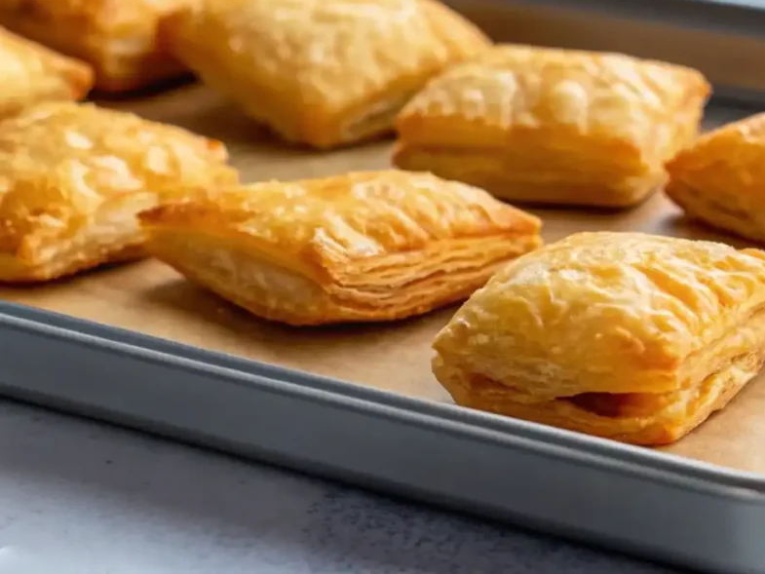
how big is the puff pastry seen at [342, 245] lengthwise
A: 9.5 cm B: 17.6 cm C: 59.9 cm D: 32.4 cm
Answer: A
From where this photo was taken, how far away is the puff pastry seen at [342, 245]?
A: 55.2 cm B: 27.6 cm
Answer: A
